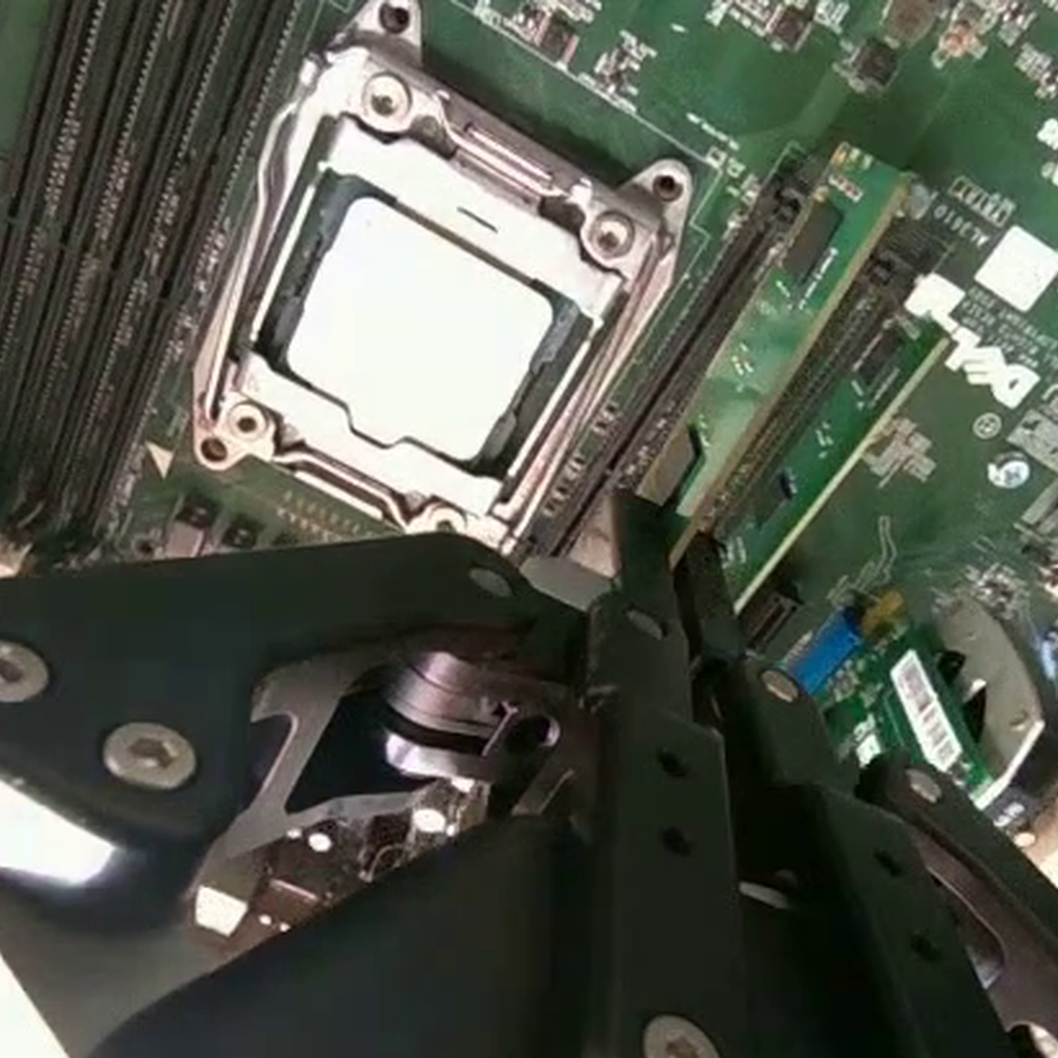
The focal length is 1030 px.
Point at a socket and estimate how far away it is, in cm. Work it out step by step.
Location: (414, 321)
Edge pixels: (363, 515), (501, 120)
Size in the image = sqrt((501 - 363)^2 + (515 - 120)^2) = 418 px
Actual size ≈ 8.4 cm
Depth = focal length * actual size / size in the image = 1030 * 8.4 / 418 = 20.7 cm
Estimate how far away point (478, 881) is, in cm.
8.3
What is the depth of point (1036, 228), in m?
0.192
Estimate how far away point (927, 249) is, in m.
0.194
